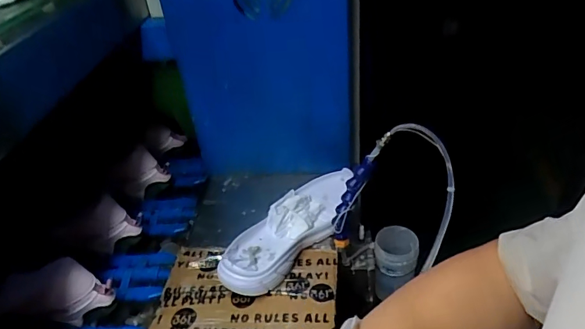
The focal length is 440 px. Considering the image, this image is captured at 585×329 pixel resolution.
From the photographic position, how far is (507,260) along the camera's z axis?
348mm

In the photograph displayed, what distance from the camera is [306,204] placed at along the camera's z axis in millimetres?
721

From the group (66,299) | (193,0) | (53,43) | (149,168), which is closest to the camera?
(66,299)

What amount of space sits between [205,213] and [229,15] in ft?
1.12

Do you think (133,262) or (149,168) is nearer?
(133,262)

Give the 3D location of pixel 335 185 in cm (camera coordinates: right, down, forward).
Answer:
(7.5, 3.6, 76.1)

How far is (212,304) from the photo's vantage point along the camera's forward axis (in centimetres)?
61.3

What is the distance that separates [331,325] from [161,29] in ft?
1.72

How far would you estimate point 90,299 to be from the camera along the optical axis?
2.067ft

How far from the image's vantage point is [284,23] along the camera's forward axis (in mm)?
750

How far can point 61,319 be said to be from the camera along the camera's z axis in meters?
0.62

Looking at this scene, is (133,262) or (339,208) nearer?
(339,208)

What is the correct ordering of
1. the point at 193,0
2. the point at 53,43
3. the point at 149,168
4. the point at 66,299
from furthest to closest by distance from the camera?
the point at 149,168, the point at 193,0, the point at 53,43, the point at 66,299

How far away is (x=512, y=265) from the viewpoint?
1.112 ft

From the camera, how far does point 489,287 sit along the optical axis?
36.3 centimetres

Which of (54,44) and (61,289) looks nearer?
(61,289)

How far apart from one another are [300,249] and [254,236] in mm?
75

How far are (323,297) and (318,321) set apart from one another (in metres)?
0.04

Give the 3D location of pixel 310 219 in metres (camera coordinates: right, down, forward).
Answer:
(0.028, 0.088, 0.705)

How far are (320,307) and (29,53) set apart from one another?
2.004 feet

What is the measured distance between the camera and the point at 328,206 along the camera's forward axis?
737 millimetres

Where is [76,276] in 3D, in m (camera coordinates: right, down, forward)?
(-0.306, 0.160, 0.625)

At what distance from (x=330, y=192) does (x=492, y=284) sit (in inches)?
16.15
